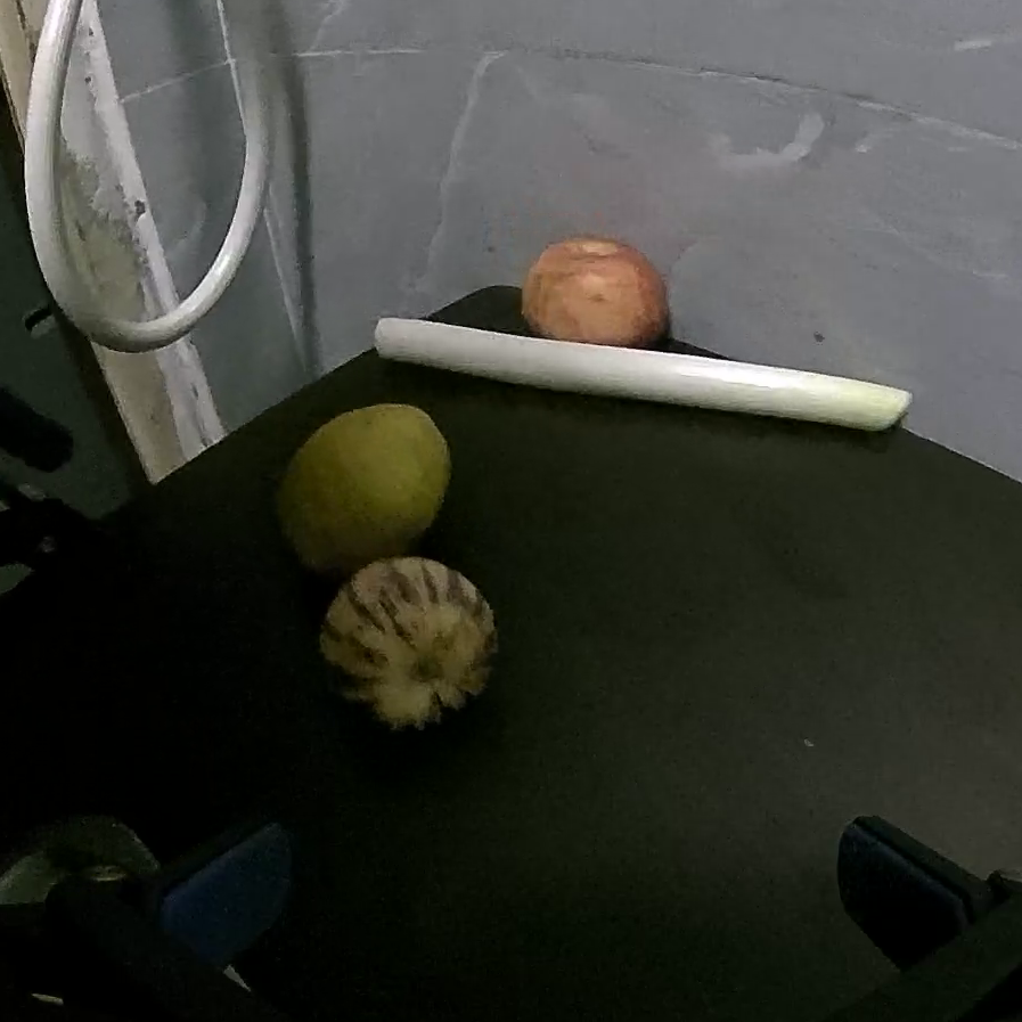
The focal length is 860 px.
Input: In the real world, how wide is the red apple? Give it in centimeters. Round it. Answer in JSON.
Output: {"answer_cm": 7}
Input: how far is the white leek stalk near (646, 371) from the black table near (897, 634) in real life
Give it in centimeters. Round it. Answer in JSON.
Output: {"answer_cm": 16}
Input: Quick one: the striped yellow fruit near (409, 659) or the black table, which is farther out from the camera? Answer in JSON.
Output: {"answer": "black table"}
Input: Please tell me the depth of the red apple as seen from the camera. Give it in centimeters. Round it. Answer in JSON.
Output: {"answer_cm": 37}
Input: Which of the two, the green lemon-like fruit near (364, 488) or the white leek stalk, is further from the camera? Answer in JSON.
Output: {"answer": "white leek stalk"}
